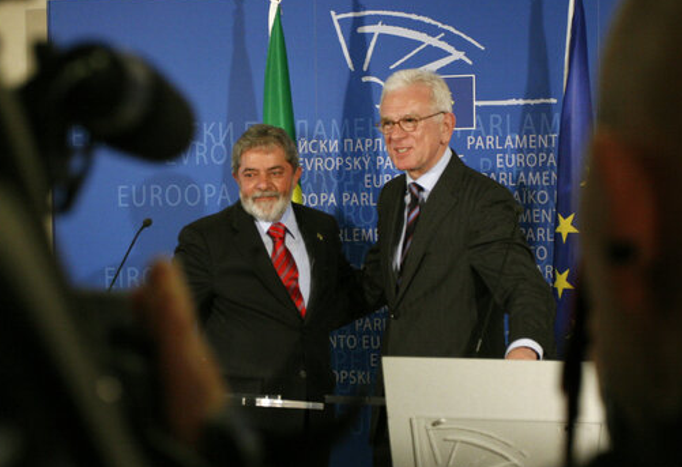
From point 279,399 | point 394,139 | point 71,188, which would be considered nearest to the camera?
point 71,188

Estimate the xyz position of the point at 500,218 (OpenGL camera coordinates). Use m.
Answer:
(0.69, 0.06, -3.97)

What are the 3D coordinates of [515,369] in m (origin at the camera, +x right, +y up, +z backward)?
(0.47, -0.36, -2.43)

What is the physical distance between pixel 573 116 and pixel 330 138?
1.45 m

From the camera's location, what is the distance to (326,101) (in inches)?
214

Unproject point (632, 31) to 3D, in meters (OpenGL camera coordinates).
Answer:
(0.17, 0.12, -0.55)

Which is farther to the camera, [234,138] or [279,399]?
[234,138]

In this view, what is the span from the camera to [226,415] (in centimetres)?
45

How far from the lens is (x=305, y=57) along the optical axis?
18.0 ft

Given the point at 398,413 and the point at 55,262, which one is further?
the point at 398,413

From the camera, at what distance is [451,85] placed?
528 centimetres

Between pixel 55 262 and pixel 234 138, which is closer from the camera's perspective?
pixel 55 262

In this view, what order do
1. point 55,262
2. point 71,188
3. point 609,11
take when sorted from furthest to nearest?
1. point 609,11
2. point 71,188
3. point 55,262

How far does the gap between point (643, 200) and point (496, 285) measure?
3350 mm

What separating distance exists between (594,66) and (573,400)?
476 centimetres

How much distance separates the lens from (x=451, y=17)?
17.4 ft

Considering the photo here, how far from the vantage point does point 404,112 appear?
13.6 ft

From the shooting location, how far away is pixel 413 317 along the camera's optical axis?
3.97 meters

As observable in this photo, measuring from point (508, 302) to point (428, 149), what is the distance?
2.66 ft

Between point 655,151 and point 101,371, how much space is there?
325mm

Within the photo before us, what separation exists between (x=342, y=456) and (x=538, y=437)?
2.80 m

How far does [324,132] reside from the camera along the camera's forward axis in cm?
542

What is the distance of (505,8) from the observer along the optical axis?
206 inches
